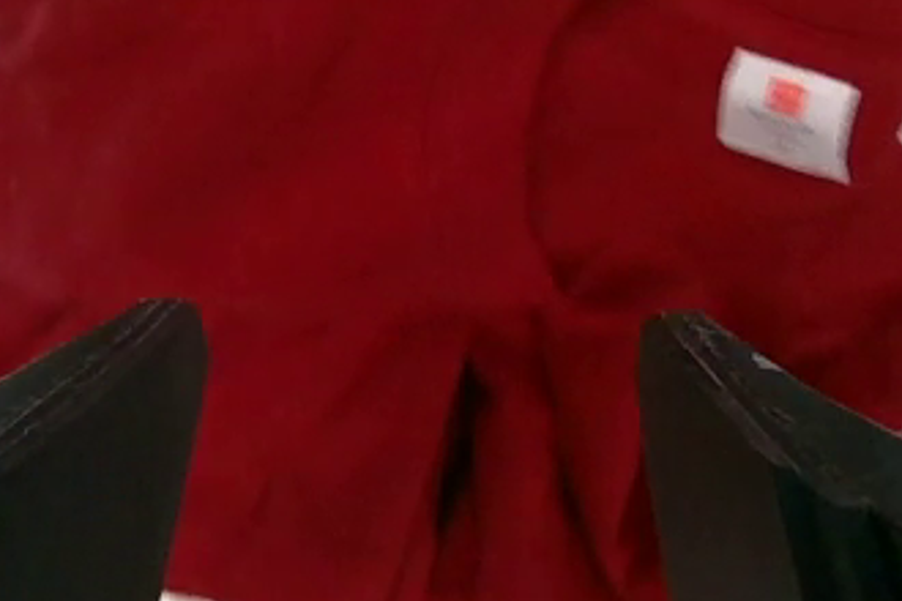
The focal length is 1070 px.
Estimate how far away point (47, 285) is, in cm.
19.7
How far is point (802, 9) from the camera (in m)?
0.209
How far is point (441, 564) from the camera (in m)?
0.238
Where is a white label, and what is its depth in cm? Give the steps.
Location: (783, 113)
Edges: (776, 161), (805, 70)
Size in the image = sqrt((805 - 776)^2 + (161 - 70)^2) = 96 px
Physical size: about 2.0 cm
Distance from the camera = focal length * physical size / size in the image = 1070 * 2.0 / 96 = 22.3 cm
